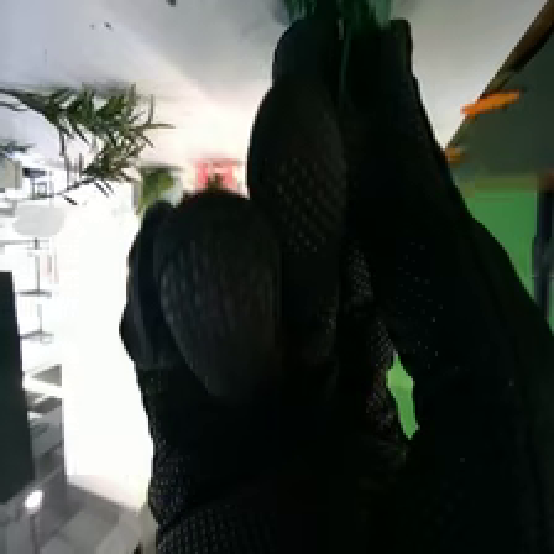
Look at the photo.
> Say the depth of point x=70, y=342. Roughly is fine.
~2.7 m.
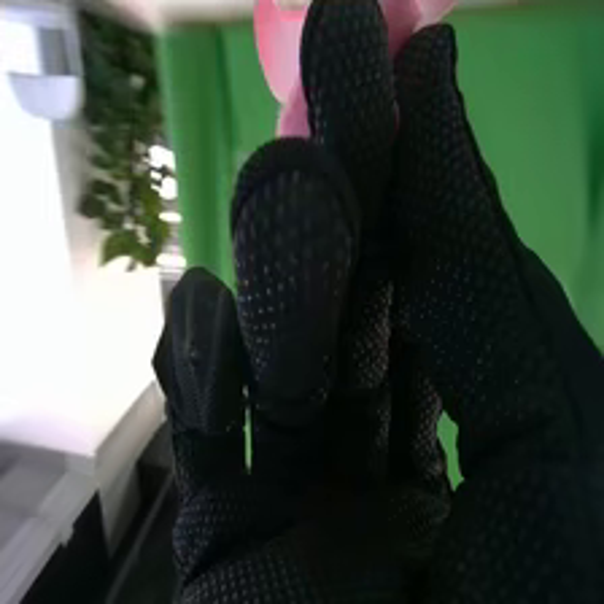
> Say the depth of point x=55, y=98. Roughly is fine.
~1.8 m.
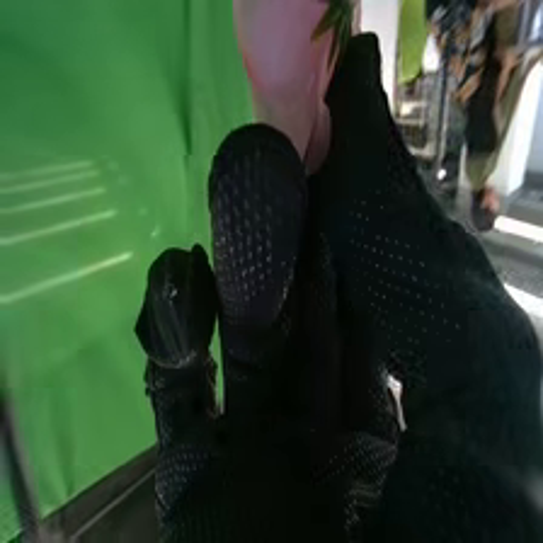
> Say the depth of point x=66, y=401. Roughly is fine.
~1.0 m.
